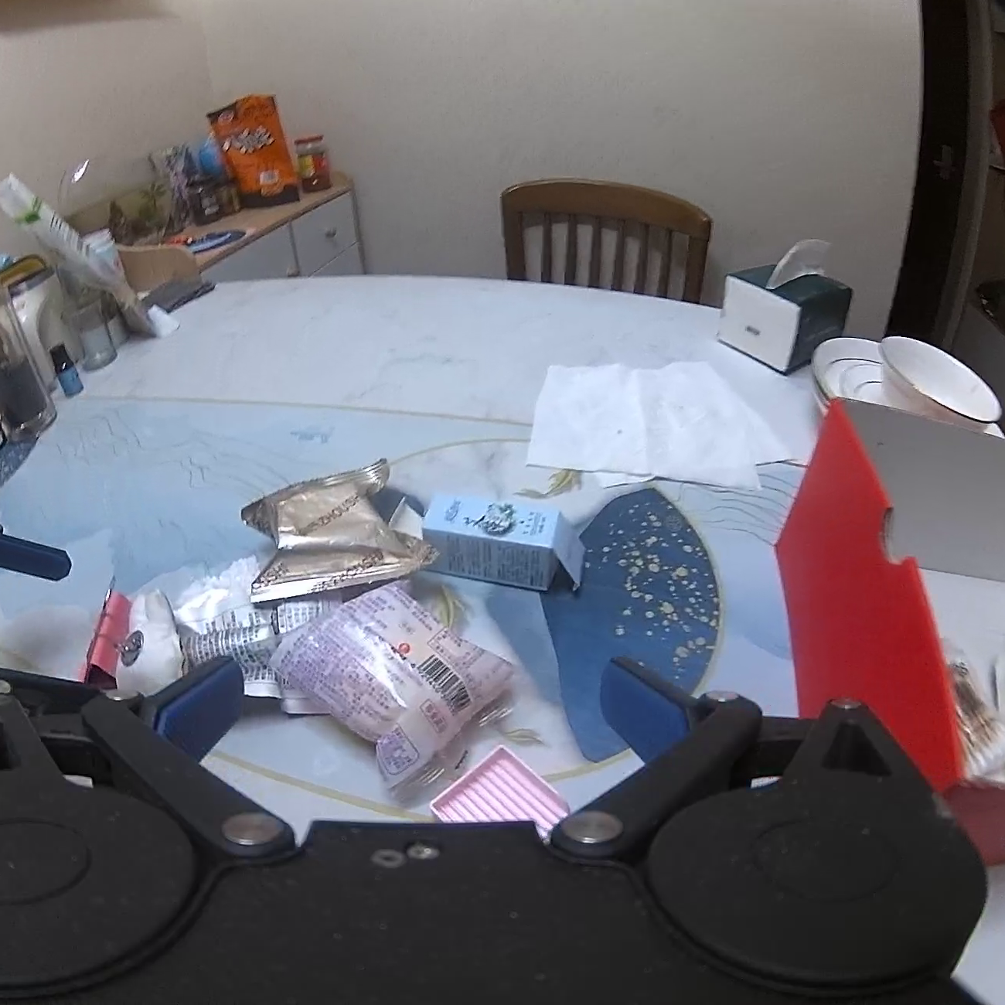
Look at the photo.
Tell me which of the tissue box located at (784,317) and the pale blue carton sits nearer to the lens.

The pale blue carton.

Tell me which of the gold foil packet and the red box located at (861,610) sits nearer to the lens.

The red box.

Tell me which of the crumpled white wrapper and the table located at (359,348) sits nearer to the lens.

The crumpled white wrapper.

Tell me which of the pink ridged tray and the wooden chair sits nearer to the lens.

The pink ridged tray.

what depth is the pink-printed snack bag at
Use millimeters.

Approx. 229 mm.

